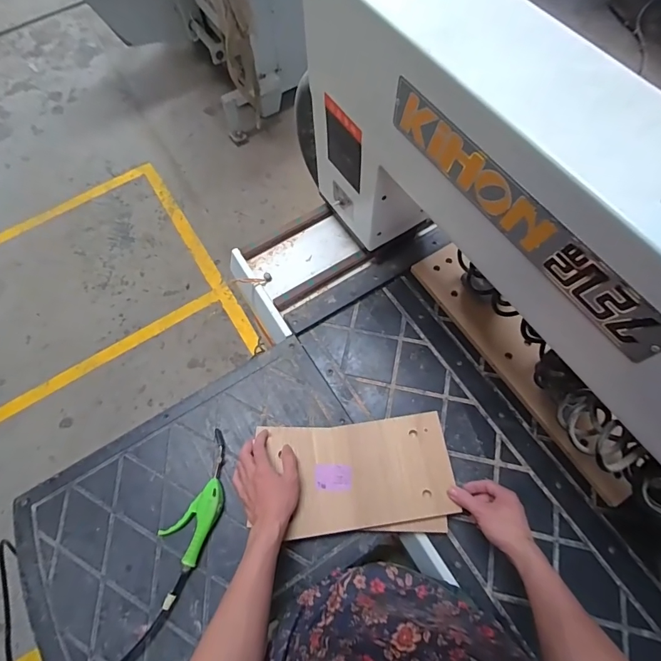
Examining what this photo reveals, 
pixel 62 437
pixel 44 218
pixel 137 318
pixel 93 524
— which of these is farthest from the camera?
pixel 44 218

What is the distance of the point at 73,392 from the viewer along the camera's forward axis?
157.5cm

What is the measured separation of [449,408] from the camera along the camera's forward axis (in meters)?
0.75

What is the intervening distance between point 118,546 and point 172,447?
6.77 inches

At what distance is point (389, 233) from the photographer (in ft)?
2.69

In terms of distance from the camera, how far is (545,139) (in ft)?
1.23

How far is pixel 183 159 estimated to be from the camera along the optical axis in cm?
203.0

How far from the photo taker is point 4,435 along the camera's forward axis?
147.7 cm

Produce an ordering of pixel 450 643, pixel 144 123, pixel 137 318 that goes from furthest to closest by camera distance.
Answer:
pixel 144 123 → pixel 137 318 → pixel 450 643

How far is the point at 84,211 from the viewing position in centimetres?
191.8

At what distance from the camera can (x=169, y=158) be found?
202.7 centimetres

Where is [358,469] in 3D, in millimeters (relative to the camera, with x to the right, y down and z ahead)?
(46, 231, 679)

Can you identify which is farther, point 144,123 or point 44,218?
point 144,123

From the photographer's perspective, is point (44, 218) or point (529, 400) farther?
point (44, 218)

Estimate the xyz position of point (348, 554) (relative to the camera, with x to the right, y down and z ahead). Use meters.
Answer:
(0.030, 0.363, 0.663)

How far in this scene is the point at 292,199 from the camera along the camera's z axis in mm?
1838

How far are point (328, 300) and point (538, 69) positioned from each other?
1.689 ft

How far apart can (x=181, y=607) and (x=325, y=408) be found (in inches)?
15.15

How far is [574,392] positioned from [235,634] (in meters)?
0.52

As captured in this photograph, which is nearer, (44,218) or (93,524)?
(93,524)

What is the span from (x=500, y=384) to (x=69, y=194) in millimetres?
2103

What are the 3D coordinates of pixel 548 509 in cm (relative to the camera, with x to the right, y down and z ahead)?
(36.2, 29.7, 68.1)

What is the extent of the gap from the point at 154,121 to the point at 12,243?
0.91 m
